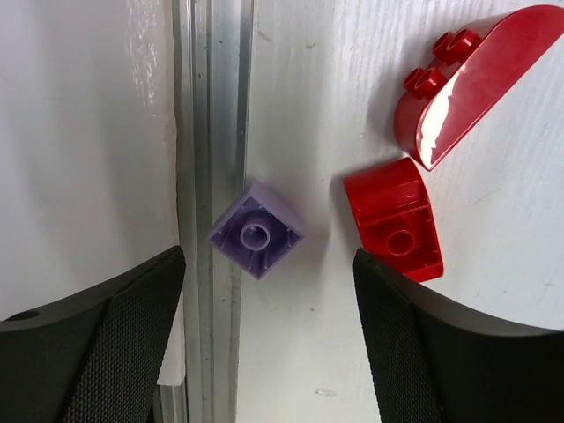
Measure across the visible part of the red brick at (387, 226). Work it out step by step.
True span ≈ 3.1 cm
Edges: (360, 235), (431, 213)
Span in the image = √((431 − 360)² + (235 − 213)²) = 74 px
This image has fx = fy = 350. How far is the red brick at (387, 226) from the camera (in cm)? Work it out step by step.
Depth = focal length × true span / span in the image = 350 × 3.1 / 74 = 14.7 cm
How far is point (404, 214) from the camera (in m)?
0.145
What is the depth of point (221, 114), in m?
0.155
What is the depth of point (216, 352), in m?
0.213
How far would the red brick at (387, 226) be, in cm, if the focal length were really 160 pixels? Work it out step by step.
Depth = focal length × true span / span in the image = 160 × 3.1 / 74 = 6.7 cm
